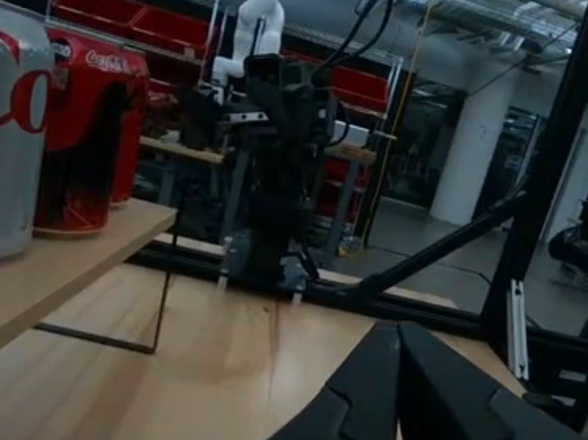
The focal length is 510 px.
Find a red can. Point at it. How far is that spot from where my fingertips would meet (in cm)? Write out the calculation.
Where the fingertips would meet: pixel (400, 348), depth ≈ 11.0 cm
Red can: pixel (89, 95), depth ≈ 29.0 cm
Forward = object depth - fingertip depth = 29.0 - 11.0 = 18.0 cm
Right of the fingertips ≈ -16.1 cm
Down from the fingertips ≈ -11.3 cm
Straight-line distance = sqrt(forward^2 + right^2 + down^2) = sqrt(18.0^2 + (-16.1)^2 + (-11.3)^2) = 26.7 cm
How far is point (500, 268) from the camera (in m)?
0.784
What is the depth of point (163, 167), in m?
2.923
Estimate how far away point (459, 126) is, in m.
5.075
